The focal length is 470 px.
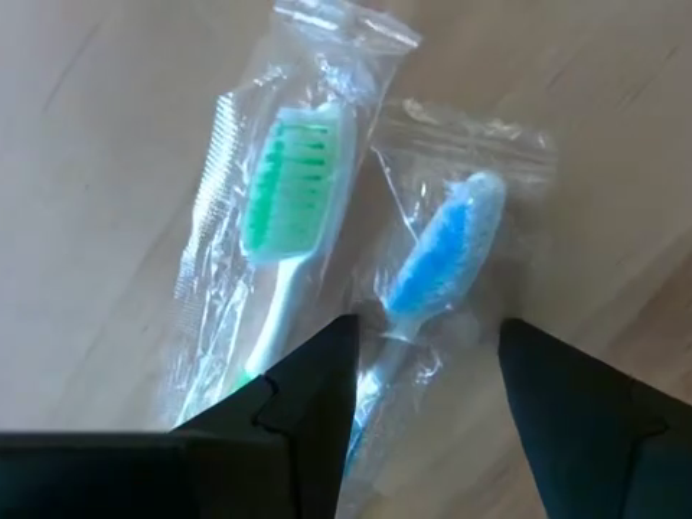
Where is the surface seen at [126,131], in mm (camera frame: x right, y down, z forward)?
(-41, -24, 91)

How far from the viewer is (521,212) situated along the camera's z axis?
85 mm

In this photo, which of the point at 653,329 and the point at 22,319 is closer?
the point at 653,329

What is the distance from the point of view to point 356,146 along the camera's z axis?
0.291ft

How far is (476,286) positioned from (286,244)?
39 millimetres

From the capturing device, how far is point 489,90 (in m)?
0.079

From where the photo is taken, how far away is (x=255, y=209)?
89mm

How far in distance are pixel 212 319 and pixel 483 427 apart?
0.065m

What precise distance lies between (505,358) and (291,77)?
0.070 metres

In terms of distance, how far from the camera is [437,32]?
78 millimetres

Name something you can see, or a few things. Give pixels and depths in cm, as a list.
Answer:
- blue-bristled toothbrush (438, 267): 9.1 cm
- green-bristled toothbrush (277, 188): 8.7 cm

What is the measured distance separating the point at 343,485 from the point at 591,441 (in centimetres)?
6.9

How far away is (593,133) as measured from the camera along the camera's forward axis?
0.076m

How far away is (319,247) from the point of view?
97mm

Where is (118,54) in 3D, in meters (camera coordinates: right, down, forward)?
(-0.040, -0.036, 0.085)

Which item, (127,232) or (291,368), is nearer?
(291,368)

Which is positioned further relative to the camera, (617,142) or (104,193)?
(104,193)

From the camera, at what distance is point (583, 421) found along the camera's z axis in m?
0.067
